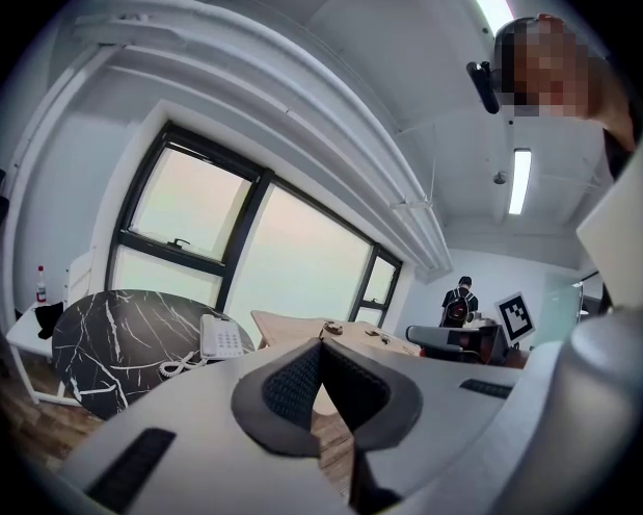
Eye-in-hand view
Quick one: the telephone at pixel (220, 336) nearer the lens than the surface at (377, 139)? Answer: Yes
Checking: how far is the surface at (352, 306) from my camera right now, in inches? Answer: 80.5
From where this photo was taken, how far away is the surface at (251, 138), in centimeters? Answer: 82.5
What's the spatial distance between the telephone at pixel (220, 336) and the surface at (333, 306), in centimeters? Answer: 152.1
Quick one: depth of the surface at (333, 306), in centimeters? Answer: 189.1
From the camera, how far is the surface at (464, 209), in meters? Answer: 2.435
